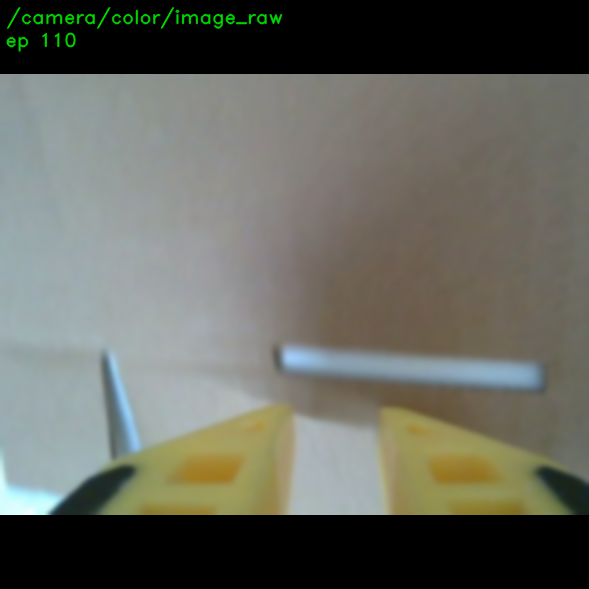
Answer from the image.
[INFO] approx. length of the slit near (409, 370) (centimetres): 5.9
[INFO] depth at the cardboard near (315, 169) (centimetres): 8.3
